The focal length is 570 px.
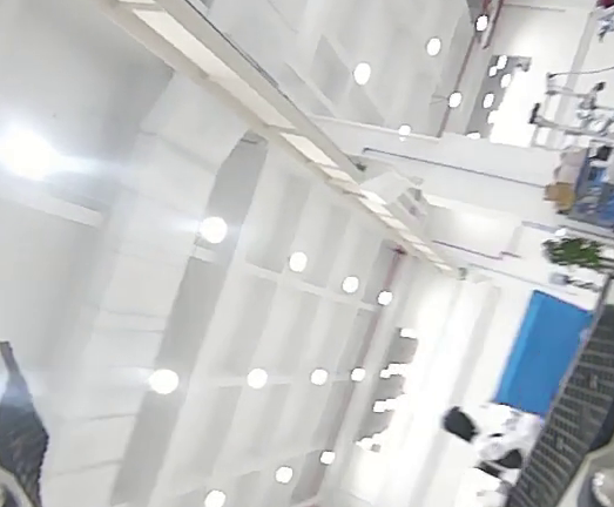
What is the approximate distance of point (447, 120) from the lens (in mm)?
8034

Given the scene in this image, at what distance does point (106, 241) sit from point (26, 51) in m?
1.503

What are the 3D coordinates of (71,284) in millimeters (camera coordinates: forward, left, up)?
(4487, 1917, -212)

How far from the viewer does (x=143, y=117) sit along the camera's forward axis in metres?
4.620

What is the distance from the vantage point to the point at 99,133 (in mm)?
4375

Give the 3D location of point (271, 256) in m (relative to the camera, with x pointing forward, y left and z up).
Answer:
(6.395, 0.343, 0.023)

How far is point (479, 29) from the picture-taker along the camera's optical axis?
26.655ft

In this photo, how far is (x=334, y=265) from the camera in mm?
7408

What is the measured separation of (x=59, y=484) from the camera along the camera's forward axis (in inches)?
179.62

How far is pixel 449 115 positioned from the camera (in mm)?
8047

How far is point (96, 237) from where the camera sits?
4.516 meters

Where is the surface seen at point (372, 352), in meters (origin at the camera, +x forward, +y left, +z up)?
(8.153, -1.033, -1.375)

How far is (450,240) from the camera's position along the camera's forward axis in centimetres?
782.6

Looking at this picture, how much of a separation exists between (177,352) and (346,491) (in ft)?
12.804
